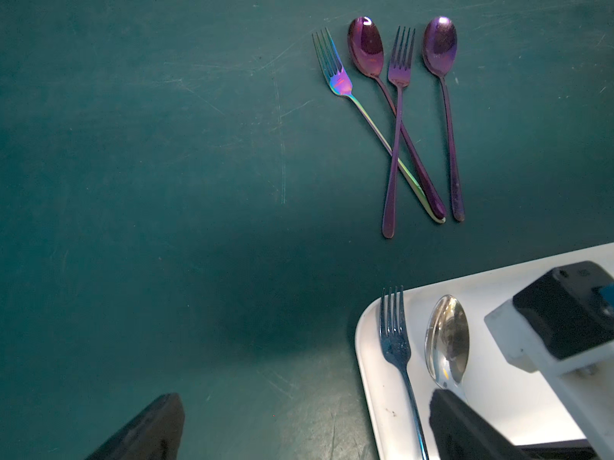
Q: How far is the surface at (316,322) from me, looking through this camera, in centimeters? Number only.
A: 20.6
Q: depth from camera for the surface at (392,290)
Measure in centimeters. Number only.
A: 21.6
Q: What's the range from the camera to the surface at (274,227), in centimeters? Number only.
A: 22.4
Q: At what distance from the camera does the surface at (308,37) appear, in centimeters? Number only.
A: 27.7
Q: Please tell me the depth of the surface at (112,82) as seen from the camera. Measure in centimeters. Number only.
A: 25.0
Q: How much distance separates the camera from the surface at (119,415), in centimeters? Number only.
A: 18.2
Q: Tell me the distance from the viewpoint to the surface at (454,196). Measure in centimeters. Number only.
A: 24.2
Q: Quick check: how far is the surface at (308,37) from the surface at (454,196), in centimeters? Number only.
A: 21.5
